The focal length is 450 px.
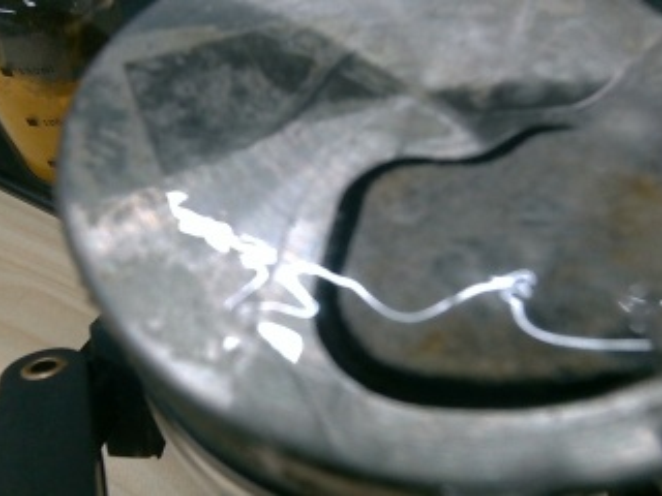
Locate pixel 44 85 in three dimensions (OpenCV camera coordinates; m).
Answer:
(-0.100, -0.057, 0.149)

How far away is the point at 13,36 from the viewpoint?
0.135 meters

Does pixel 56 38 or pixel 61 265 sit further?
pixel 61 265

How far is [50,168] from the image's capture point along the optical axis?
0.176m

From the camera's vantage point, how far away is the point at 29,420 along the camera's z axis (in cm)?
5.5

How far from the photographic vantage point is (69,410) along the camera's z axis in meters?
0.058

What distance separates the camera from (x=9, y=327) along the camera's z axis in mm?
164

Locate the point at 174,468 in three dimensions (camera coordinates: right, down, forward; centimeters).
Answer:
(-5.0, 7.0, 13.8)

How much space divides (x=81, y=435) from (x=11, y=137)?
0.162 metres

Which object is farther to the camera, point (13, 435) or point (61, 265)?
point (61, 265)

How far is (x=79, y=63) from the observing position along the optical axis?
150 millimetres

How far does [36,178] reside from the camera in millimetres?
188

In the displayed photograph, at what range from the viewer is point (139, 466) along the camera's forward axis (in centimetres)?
13.8

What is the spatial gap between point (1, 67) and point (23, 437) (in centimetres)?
14.3
